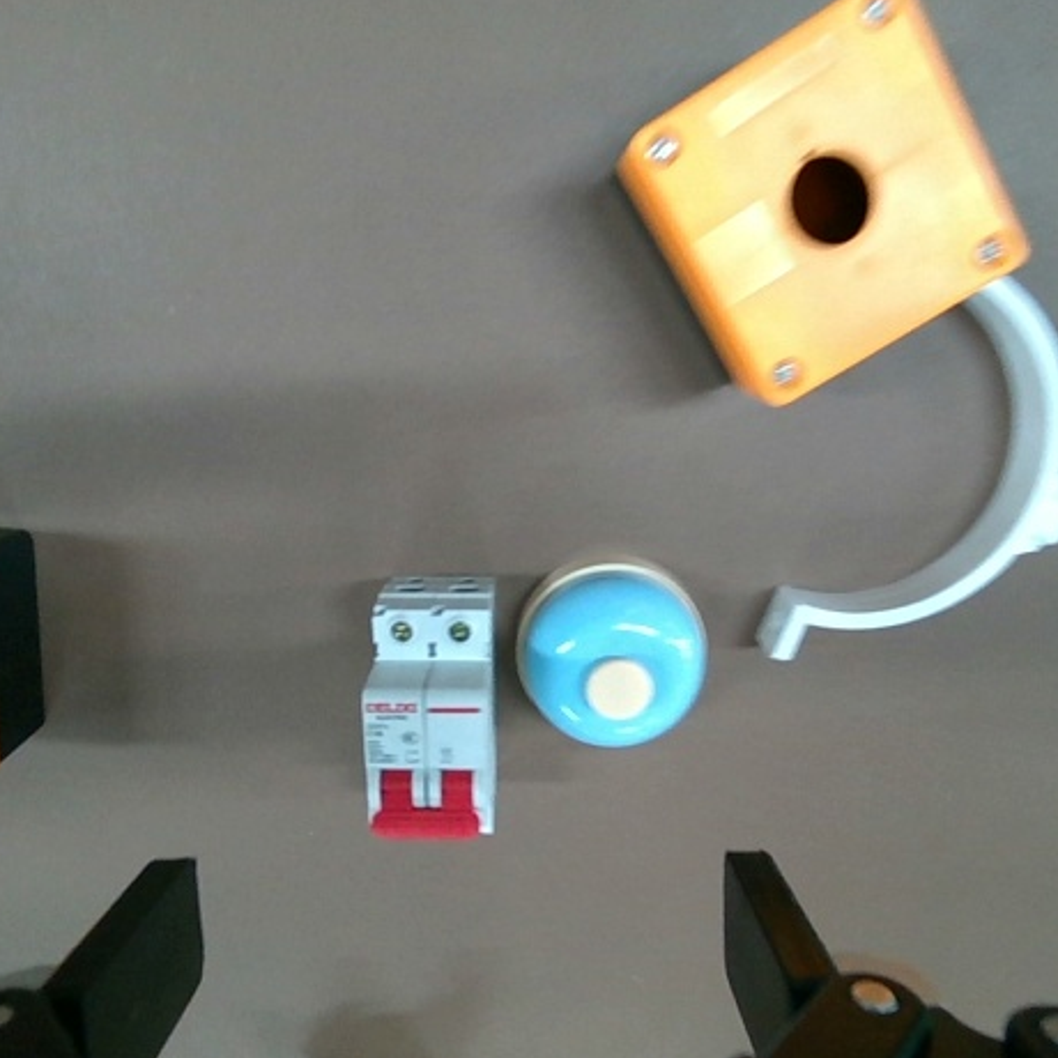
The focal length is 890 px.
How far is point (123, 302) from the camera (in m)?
0.287
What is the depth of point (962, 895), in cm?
33.8
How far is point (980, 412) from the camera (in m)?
0.290
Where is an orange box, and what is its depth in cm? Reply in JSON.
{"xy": [824, 187], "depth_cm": 22.2}
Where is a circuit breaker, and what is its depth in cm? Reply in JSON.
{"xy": [426, 704], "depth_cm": 25.3}
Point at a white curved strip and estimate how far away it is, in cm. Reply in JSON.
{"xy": [999, 509], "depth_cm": 29.2}
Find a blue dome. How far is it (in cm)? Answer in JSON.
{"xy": [612, 654], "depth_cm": 27.5}
